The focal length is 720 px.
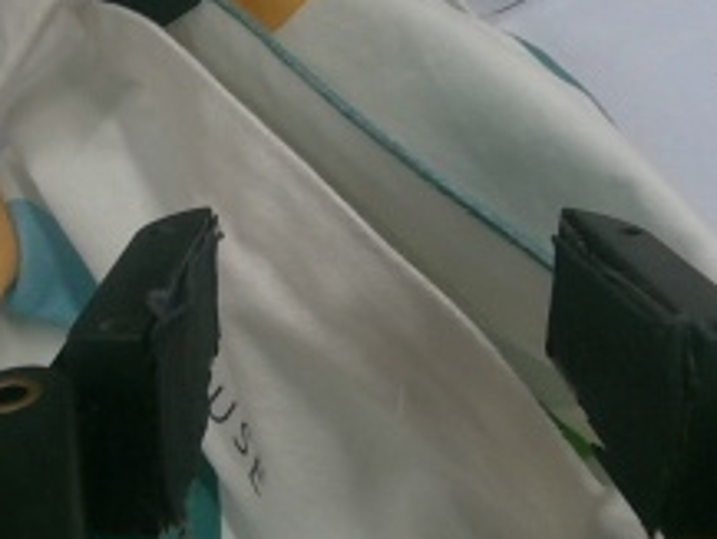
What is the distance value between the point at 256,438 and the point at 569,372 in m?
0.109

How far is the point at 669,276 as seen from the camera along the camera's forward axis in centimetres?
8.4

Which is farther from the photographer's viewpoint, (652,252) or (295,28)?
(295,28)

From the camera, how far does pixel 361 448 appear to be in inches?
7.35

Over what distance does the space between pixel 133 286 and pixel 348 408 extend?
0.373 ft

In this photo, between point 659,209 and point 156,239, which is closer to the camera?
point 156,239

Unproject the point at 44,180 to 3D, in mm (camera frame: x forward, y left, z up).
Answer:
(212, 95, 27)

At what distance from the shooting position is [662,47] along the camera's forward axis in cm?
32.9

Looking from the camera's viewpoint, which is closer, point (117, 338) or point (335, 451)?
point (117, 338)

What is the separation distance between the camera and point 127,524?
0.074m

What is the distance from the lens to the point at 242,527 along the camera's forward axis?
0.195m

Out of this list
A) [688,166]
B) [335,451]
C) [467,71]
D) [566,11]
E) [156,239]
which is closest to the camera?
[156,239]

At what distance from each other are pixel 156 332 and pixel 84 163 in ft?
0.511

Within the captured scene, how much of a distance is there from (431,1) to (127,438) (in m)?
0.201

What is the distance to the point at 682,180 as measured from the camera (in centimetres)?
29.2

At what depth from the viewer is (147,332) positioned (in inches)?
2.74

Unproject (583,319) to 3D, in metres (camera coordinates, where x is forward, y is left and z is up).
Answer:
(0.094, -0.029, -0.006)

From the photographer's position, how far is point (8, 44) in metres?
0.198

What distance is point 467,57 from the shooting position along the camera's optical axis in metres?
0.224

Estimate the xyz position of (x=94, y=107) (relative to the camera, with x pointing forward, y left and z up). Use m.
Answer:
(0.207, 0.078, 0.048)

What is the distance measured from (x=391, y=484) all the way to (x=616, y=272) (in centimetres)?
11.5

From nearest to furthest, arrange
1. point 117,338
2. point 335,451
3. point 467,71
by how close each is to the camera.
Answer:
point 117,338 < point 335,451 < point 467,71
